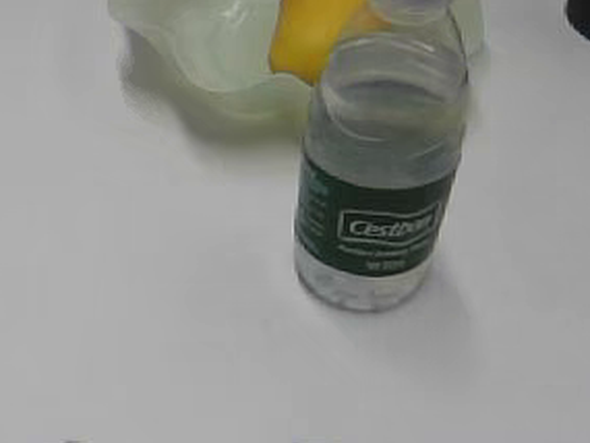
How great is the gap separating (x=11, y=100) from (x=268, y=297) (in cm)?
19.3

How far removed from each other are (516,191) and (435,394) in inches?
5.41

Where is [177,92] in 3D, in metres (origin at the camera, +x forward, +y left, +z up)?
(0.559, 0.065, 0.071)

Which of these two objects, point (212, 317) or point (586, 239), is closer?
point (212, 317)

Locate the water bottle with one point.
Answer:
[386, 121]

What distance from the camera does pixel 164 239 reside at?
1.573 feet

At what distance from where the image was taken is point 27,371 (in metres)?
0.42

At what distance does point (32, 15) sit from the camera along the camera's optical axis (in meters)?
0.60

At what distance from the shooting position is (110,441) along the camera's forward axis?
1.303 feet

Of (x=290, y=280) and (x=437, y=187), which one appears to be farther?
(x=290, y=280)

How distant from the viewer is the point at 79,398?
0.41 metres

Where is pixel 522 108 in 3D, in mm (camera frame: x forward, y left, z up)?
(572, -121, 60)

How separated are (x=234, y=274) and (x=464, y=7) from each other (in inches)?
7.72

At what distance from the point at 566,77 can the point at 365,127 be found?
0.796ft

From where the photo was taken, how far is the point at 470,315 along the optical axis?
463 mm

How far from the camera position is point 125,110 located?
54.5 cm

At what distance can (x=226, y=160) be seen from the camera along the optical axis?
1.713 feet
